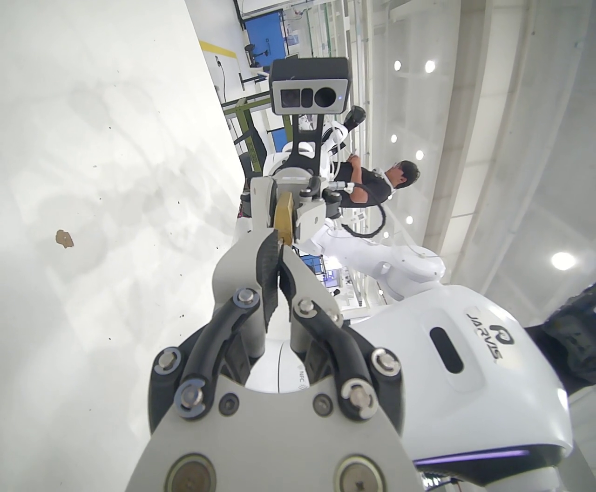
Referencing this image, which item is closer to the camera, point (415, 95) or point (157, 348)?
point (157, 348)

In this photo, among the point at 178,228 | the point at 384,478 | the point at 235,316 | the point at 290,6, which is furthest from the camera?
the point at 290,6

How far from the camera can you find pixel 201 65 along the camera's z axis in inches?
18.81

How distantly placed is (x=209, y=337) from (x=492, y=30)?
4.231 m

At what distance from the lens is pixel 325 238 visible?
61.7 cm

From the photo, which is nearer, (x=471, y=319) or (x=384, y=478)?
(x=384, y=478)

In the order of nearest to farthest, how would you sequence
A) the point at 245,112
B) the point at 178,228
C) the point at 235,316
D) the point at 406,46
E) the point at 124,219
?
the point at 235,316 → the point at 124,219 → the point at 178,228 → the point at 245,112 → the point at 406,46

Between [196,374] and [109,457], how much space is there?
18.3cm

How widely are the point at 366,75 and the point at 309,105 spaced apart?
581.6 cm

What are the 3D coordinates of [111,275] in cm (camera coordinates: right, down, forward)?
(-15.0, 2.3, 19.0)

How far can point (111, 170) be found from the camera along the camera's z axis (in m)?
0.208

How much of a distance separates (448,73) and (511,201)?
2120 millimetres

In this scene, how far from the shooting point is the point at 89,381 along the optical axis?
152 mm

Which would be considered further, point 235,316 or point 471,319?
point 471,319

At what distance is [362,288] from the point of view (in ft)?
16.447

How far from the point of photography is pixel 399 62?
3.987 meters

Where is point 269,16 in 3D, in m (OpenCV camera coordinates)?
(-0.245, -4.746, 4.250)

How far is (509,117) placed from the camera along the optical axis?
2.634m

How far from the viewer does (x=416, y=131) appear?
162.86 inches

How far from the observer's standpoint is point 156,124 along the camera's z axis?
0.289 m

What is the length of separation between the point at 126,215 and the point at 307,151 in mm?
210

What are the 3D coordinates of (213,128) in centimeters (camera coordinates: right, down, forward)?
(-15.6, -27.5, 50.2)

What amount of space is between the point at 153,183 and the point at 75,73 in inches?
4.79
